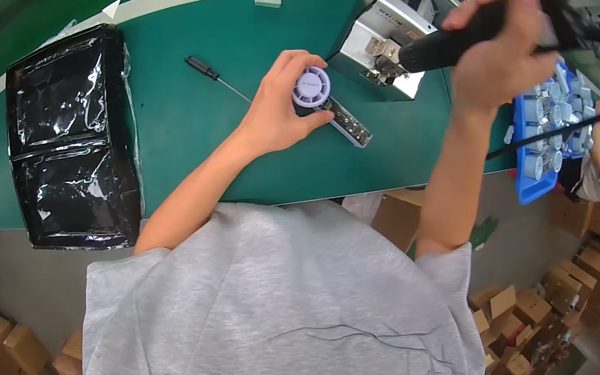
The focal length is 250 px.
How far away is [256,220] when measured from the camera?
326 mm

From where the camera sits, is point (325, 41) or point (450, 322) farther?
point (325, 41)

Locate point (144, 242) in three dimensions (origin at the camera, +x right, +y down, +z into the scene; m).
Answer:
(-0.218, 0.079, 0.300)

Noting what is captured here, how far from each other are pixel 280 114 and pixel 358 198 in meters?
0.986

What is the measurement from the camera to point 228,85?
0.335 m

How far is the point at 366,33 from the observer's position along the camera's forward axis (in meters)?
0.274

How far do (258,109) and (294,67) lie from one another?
6.7 cm

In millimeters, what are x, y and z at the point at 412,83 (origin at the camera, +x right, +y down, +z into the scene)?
(156, -142, 301)

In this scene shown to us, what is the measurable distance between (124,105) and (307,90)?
10.93 inches

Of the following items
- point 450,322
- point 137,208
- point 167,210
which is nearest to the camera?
point 450,322

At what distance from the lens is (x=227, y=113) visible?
0.350 metres

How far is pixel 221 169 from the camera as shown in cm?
29.6

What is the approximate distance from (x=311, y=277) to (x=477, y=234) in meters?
1.845

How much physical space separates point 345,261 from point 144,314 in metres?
0.254

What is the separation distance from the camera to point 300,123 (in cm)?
29.7

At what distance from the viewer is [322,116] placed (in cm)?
32.2

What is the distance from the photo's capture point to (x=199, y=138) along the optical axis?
1.161 ft

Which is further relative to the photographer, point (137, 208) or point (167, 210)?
point (137, 208)

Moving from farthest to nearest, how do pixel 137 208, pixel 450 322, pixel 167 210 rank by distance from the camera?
pixel 137 208 → pixel 167 210 → pixel 450 322

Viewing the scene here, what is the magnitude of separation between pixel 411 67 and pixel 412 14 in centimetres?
7.6

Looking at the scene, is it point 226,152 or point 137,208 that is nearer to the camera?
point 226,152

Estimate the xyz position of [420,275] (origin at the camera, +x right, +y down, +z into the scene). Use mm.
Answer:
(154, 111, 278)

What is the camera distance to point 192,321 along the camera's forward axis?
7.18 inches
